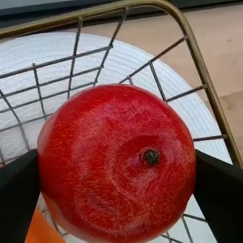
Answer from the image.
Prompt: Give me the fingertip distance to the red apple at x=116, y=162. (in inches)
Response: My estimate: 1.3 in.

